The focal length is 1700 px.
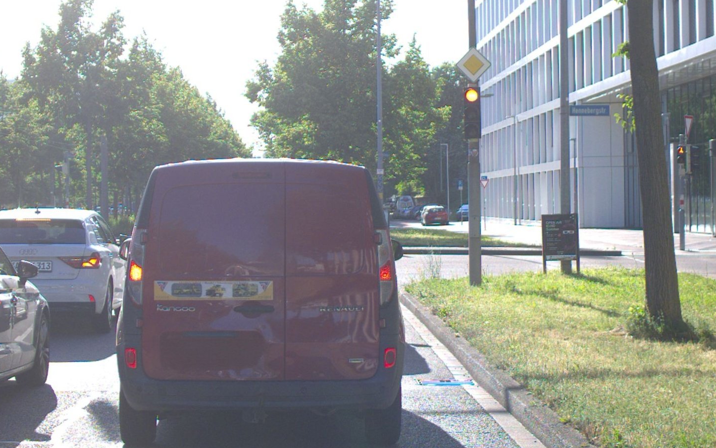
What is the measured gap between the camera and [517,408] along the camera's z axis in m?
12.7

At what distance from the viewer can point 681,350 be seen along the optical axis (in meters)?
16.0

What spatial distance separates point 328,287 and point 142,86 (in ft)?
203

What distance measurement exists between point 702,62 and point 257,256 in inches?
2186

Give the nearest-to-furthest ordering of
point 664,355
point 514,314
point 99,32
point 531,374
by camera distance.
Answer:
point 531,374 < point 664,355 < point 514,314 < point 99,32

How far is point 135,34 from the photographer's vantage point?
72.0 meters

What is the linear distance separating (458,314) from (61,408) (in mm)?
8585

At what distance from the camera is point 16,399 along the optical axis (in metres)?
13.2

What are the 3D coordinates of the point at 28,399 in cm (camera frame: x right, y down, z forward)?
(-257, 136, 1317)

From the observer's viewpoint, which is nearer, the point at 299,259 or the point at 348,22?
the point at 299,259

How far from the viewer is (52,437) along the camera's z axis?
11.1 meters

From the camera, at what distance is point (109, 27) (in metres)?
72.0

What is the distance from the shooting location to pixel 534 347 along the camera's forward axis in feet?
51.2

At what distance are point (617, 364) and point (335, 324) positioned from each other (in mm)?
4947

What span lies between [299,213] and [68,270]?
9.38 metres

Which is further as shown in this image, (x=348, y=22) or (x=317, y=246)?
(x=348, y=22)

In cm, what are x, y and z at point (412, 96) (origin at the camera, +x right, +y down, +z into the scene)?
(228, -524, 7056)

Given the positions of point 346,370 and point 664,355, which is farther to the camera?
point 664,355

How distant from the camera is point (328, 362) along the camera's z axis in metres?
9.96

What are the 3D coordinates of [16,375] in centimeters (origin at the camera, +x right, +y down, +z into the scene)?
(-249, 110, 1231)

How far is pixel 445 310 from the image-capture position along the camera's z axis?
2185 cm

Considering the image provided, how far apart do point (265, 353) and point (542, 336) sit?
24.1 feet

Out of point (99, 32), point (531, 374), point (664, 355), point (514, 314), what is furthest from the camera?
point (99, 32)
